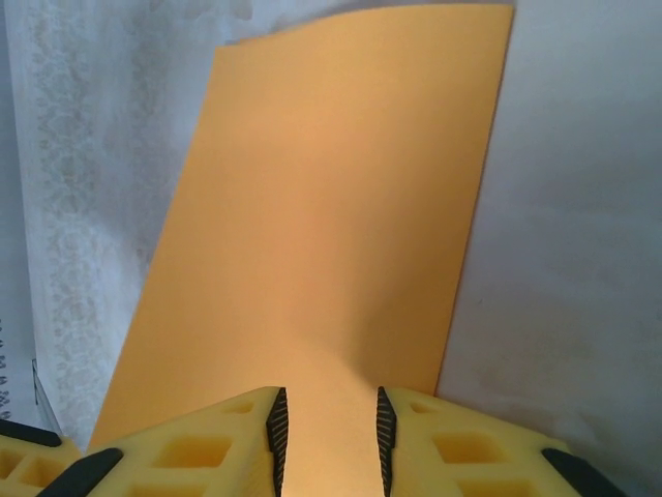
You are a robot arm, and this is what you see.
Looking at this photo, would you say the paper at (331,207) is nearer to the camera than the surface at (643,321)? no
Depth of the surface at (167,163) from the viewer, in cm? 18.4 cm
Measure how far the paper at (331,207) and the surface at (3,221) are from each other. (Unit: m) 0.666 m
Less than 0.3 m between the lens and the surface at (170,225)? yes
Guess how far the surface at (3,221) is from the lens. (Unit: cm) 57.6 cm
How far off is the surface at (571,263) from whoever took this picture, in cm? 6.7 cm
